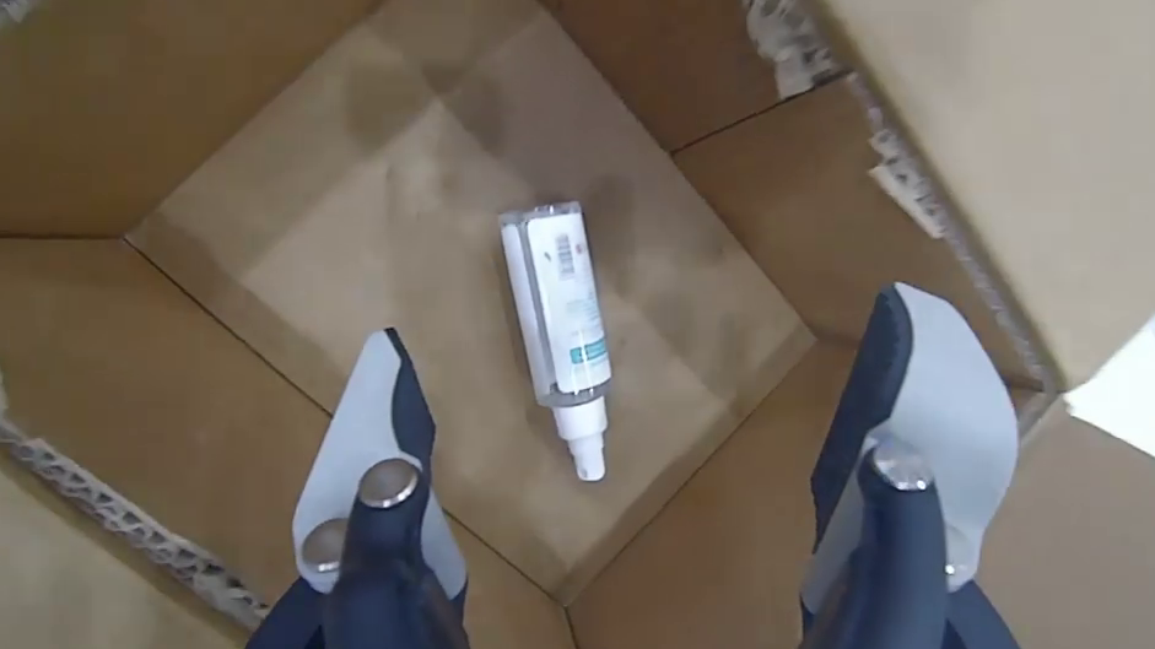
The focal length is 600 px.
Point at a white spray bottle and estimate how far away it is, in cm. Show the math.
Position in the image: (563, 333)
Endpoints: (538, 206), (590, 483)
Apparent size = √((590 − 538)² + (483 − 206)²) = 282 px
Actual size ≈ 14.0 cm
Depth = focal length × actual size / apparent size = 600 × 14.0 / 282 = 29.8 cm
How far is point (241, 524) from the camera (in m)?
0.173
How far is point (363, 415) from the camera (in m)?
0.099
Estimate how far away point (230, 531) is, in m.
0.166
